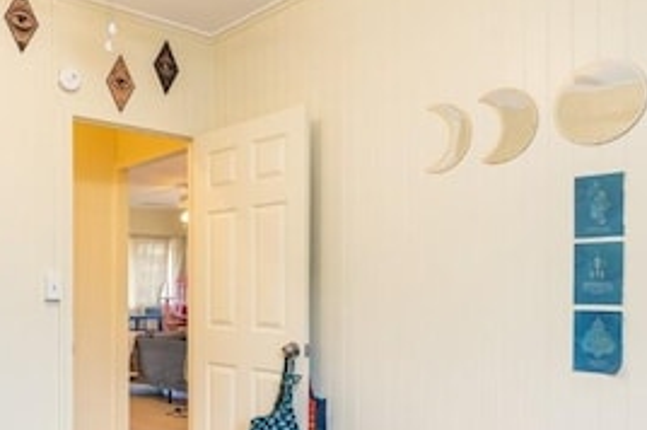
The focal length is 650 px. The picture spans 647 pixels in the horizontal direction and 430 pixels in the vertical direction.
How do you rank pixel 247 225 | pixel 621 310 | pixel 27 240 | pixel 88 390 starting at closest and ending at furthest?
pixel 621 310 → pixel 27 240 → pixel 247 225 → pixel 88 390

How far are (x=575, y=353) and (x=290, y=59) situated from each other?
6.53 feet

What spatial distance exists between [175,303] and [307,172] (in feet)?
25.2

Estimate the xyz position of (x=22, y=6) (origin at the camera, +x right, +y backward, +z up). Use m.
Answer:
(-1.45, -3.02, 1.01)

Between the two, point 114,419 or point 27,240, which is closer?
point 27,240

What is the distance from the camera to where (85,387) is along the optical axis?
4.45 meters

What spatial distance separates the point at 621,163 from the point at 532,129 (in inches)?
13.3

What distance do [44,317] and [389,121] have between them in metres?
1.86

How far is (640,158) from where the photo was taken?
2441mm

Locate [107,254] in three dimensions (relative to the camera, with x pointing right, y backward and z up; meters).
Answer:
(-1.69, -4.84, -0.30)

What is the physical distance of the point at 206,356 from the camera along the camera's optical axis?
141 inches

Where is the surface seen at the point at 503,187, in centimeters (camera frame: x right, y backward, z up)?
(64, -274, 9)

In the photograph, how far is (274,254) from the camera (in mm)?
3303

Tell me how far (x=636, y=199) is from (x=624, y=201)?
0.03m

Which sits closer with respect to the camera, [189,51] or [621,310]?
[621,310]

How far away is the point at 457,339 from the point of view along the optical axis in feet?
9.16

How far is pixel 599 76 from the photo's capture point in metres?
2.55

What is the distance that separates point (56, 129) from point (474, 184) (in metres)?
1.92

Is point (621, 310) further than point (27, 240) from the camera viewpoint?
No

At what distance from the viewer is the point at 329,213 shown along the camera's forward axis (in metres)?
3.33

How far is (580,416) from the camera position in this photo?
2.46m

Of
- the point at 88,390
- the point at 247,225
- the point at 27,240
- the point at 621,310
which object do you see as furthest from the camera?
the point at 88,390

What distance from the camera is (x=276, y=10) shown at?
3655 mm
